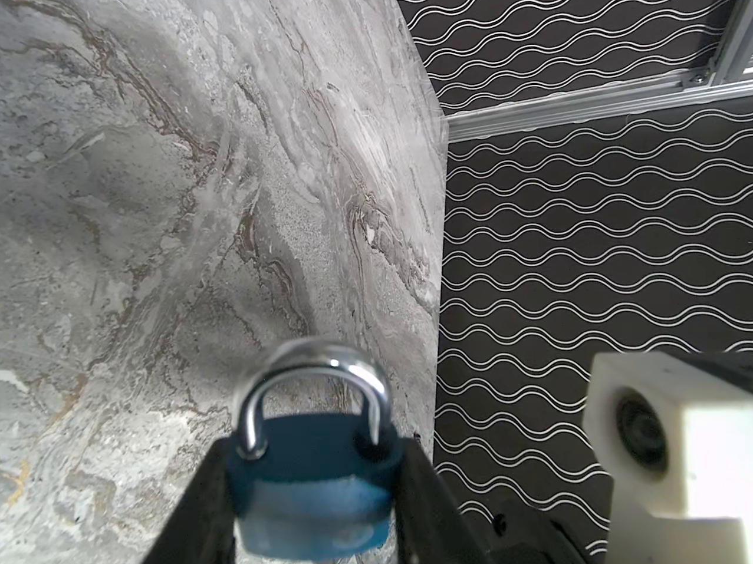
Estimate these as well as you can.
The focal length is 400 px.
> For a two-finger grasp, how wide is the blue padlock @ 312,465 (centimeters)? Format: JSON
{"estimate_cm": 3.5}
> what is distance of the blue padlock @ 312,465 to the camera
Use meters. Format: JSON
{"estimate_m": 0.080}
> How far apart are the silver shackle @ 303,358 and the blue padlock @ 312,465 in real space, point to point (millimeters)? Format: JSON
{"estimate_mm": 24}
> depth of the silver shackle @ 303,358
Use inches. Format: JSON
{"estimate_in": 2.9}
